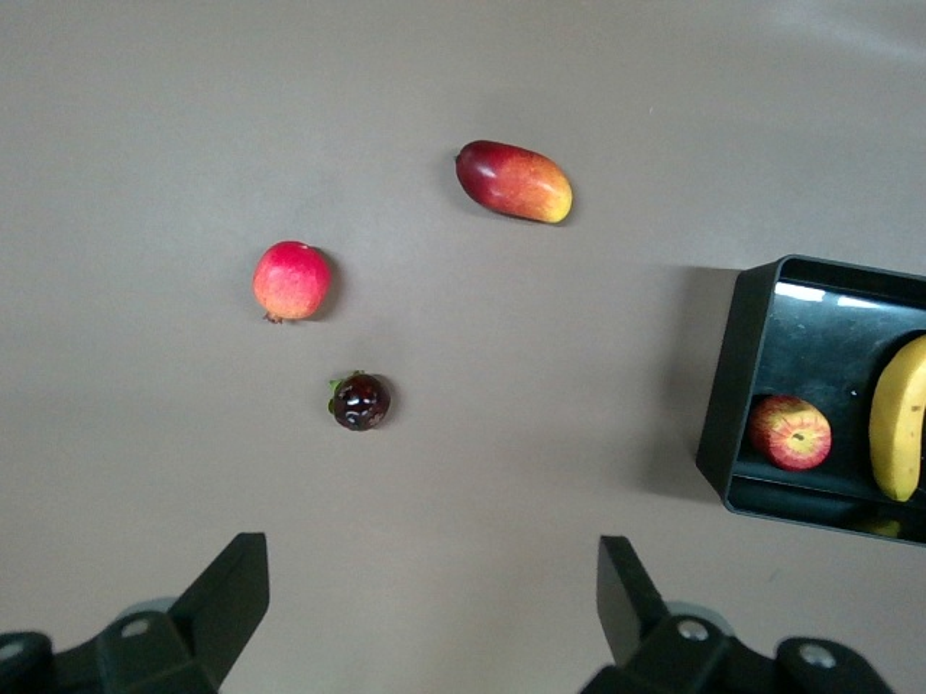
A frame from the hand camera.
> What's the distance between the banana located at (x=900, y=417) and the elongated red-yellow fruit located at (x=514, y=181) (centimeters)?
about 45.2 centimeters
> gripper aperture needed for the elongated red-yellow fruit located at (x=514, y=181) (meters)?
about 0.064 meters
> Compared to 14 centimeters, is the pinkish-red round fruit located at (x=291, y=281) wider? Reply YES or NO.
NO
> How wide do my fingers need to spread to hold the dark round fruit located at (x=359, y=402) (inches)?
about 2.3 inches
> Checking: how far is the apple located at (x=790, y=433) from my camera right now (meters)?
about 0.540 meters
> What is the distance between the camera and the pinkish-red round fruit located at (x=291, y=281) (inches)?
about 21.5 inches
